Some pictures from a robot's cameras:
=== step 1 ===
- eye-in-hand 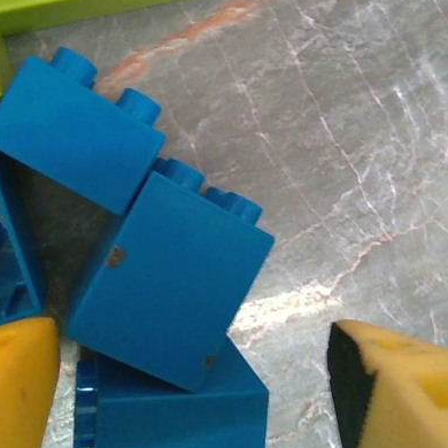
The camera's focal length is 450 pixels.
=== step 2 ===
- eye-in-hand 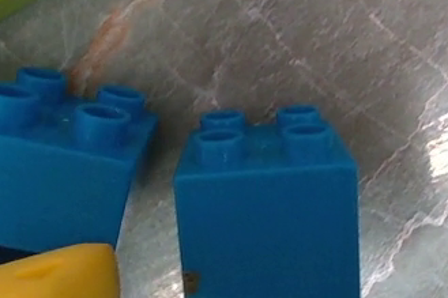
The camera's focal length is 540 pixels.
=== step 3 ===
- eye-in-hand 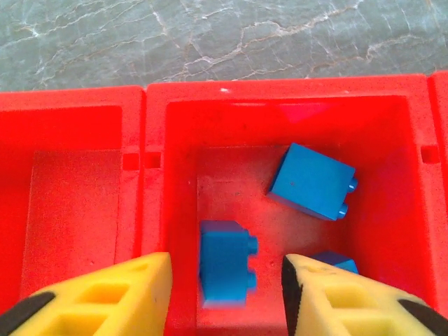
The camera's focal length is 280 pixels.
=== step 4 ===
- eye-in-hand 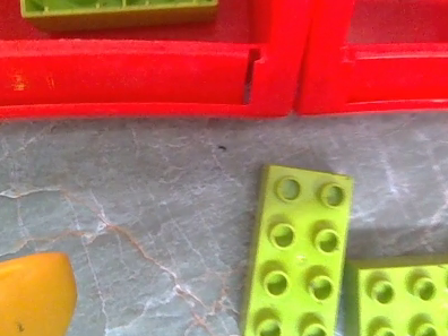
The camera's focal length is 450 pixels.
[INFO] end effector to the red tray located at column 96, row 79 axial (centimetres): 5.2
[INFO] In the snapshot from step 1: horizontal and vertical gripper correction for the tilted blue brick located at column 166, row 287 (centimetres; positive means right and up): -0.5, 1.2
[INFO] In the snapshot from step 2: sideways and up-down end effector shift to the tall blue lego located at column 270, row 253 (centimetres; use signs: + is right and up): -0.5, 0.3
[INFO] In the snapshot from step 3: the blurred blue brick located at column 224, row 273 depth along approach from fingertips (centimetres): 2.7
